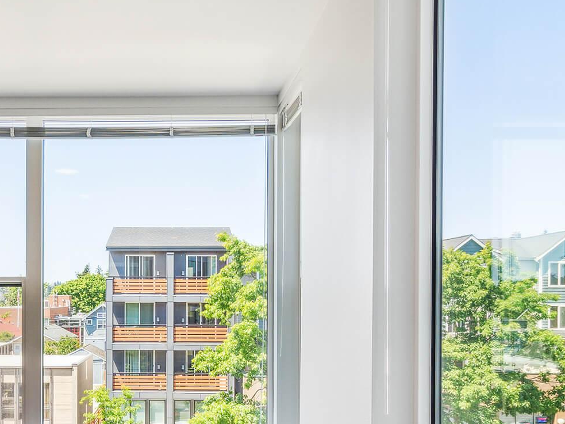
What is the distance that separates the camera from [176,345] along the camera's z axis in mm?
4155

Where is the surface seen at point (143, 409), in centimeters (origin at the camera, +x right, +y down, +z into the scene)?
(-91, 130, 407)

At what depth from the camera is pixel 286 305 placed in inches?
161

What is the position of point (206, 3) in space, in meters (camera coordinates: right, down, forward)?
(-0.35, -0.89, 2.95)

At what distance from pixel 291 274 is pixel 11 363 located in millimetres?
1926

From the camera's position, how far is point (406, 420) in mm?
2143

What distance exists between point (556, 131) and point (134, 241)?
3.06 m

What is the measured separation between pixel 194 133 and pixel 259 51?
0.93 meters

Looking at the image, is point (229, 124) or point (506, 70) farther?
point (229, 124)

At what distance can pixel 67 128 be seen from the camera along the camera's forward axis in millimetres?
4165

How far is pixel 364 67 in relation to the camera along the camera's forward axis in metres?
2.42

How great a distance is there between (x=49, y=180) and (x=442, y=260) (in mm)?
2848

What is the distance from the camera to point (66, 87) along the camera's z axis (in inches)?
155

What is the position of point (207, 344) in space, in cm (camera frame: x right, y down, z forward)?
(-50, 87, 419)

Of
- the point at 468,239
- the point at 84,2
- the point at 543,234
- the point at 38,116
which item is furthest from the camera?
the point at 38,116

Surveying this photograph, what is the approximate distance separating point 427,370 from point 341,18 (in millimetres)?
1410

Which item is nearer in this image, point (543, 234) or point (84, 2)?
point (543, 234)

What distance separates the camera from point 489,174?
6.11ft

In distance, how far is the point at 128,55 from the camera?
11.4ft

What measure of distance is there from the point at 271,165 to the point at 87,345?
5.50 ft

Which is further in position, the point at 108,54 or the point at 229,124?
the point at 229,124

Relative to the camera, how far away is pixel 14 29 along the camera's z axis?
3.06 m

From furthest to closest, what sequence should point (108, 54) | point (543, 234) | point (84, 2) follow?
point (108, 54), point (84, 2), point (543, 234)
